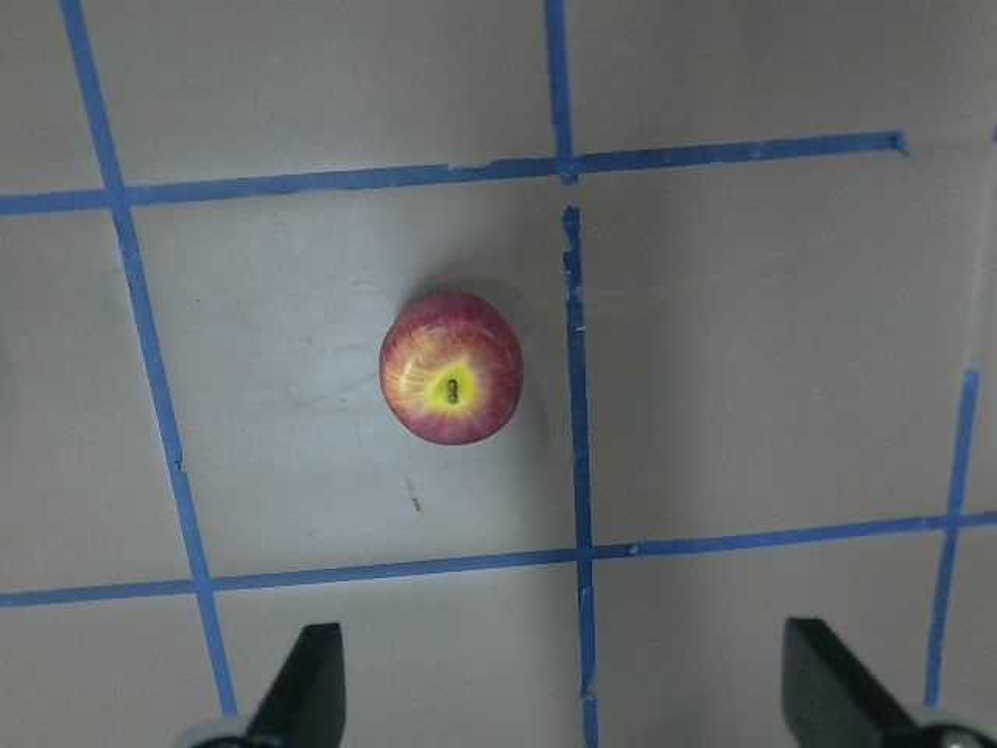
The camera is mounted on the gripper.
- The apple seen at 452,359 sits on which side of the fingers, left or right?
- left
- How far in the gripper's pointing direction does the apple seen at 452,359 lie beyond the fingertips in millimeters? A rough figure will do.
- ~196 mm
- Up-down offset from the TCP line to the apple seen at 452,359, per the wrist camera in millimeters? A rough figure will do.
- up 44 mm
